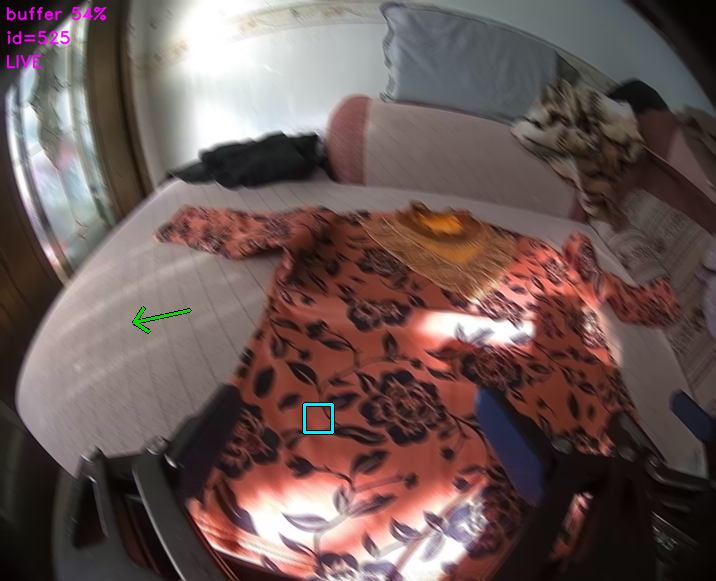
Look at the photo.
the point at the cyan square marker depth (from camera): 0.221 m
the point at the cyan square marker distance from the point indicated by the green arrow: 0.286 m
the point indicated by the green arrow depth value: 0.284 m
